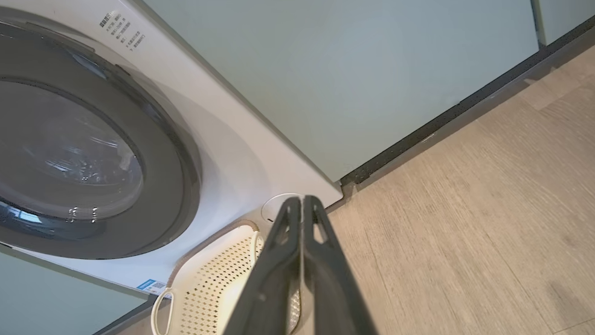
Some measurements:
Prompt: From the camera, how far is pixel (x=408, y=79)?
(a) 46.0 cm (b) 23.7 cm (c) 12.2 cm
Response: a

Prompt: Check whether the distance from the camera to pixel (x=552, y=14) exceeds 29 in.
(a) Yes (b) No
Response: b

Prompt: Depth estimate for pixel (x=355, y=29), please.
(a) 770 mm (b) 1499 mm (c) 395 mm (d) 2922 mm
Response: c

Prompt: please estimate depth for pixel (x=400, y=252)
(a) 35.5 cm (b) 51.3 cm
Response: b

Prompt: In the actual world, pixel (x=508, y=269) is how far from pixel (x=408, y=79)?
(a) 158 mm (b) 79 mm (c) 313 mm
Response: c

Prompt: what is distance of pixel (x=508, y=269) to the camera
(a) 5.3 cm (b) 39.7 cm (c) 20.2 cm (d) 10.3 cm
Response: b

